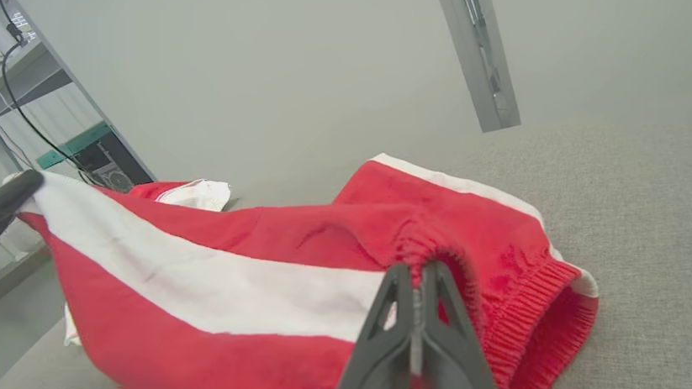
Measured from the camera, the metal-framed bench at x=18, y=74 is 50.6 inches away.
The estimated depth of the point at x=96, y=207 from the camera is 9.6 inches.
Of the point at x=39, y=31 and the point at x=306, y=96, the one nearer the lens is the point at x=306, y=96.
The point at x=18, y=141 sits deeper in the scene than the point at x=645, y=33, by 44.8 inches.
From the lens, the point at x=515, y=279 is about 6.2 inches away.
